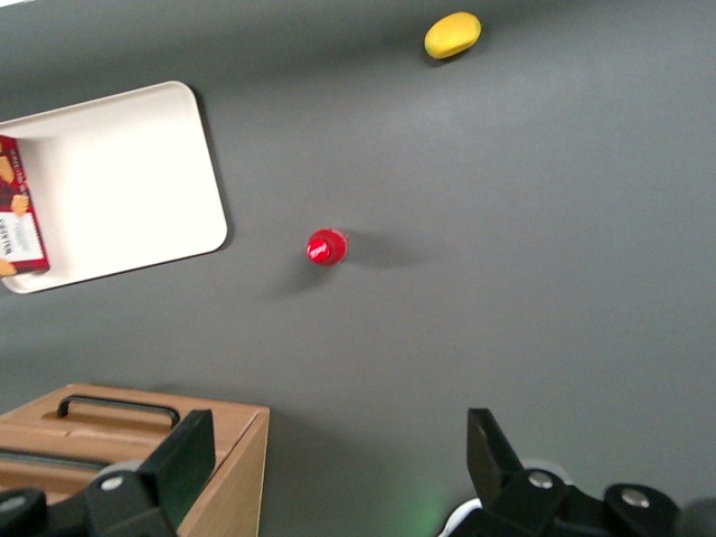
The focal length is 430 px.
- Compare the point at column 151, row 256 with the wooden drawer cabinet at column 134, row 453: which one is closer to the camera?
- the wooden drawer cabinet at column 134, row 453
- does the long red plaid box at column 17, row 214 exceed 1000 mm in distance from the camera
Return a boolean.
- false
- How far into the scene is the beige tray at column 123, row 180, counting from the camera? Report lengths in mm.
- 679 mm
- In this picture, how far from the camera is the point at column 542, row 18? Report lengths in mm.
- 647 mm
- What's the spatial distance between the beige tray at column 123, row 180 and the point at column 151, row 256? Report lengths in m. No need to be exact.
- 0.13 m
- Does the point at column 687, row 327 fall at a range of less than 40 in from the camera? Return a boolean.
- true
